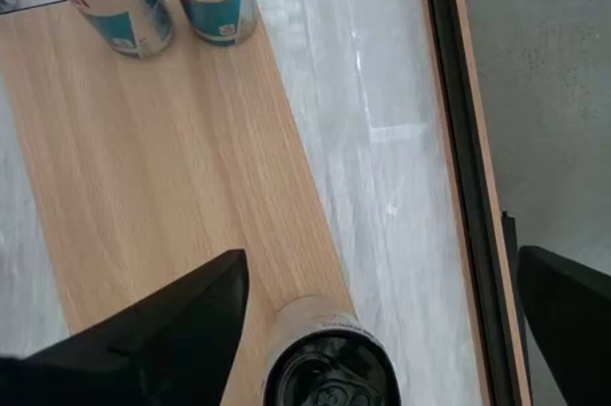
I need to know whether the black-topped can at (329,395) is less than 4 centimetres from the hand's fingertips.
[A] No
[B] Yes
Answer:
A
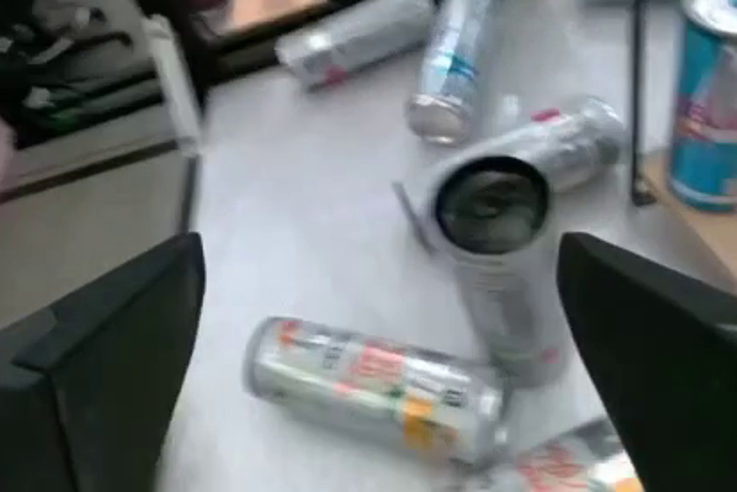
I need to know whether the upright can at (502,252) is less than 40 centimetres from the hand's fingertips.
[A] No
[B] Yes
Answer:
B
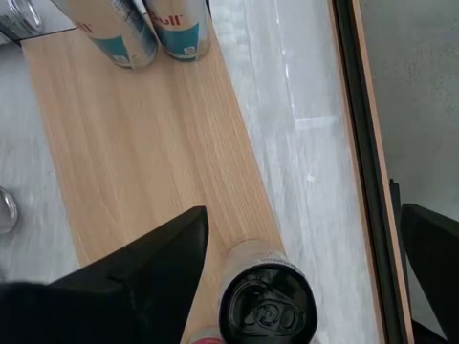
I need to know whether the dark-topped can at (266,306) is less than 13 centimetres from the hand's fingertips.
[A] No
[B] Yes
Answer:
B
